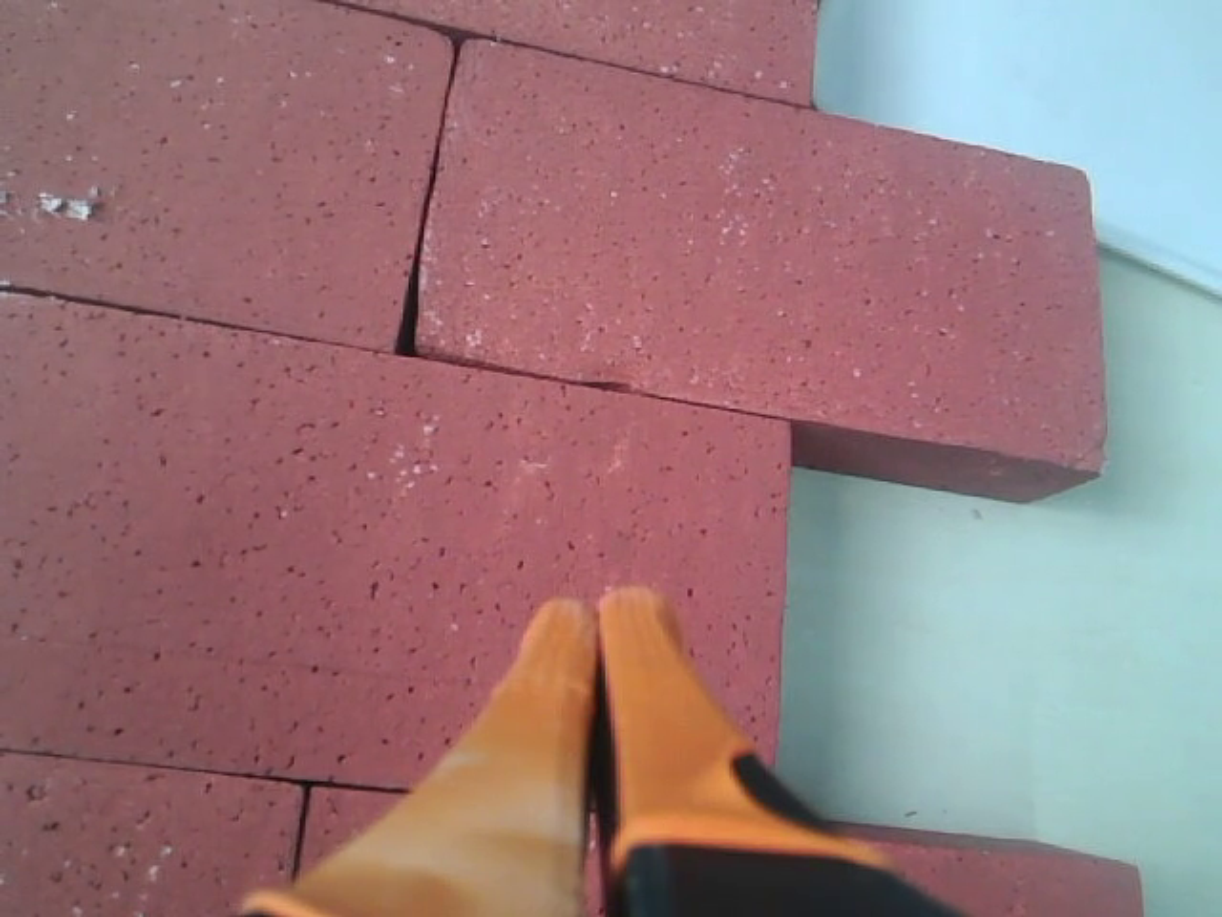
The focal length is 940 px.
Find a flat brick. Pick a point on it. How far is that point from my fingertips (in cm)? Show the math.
Where the fingertips would meet: at (604, 666), depth ≈ 12.0 cm
Flat brick: at (384, 518), depth ≈ 26.9 cm
Ahead = object depth − fingertip depth = 26.9 − 12.0 = 14.9 cm
Right of the fingertips ≈ -6.3 cm
Down from the fingertips ≈ -0.3 cm
Total distance = √(ahead² + right² + down²) = √(14.9² + (-6.3)² + (-0.3)²) = 16.2 cm
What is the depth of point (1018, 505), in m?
0.365
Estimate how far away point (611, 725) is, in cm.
9.3
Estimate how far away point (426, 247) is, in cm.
29.5
